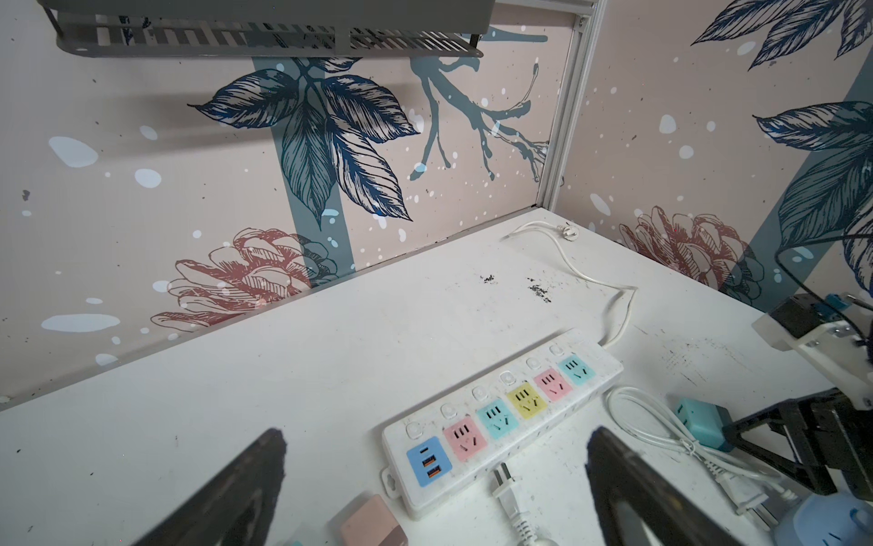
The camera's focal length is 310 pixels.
Teleop here — fingers closer to the white power strip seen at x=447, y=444 or the teal plug seen at x=704, y=417?
white power strip

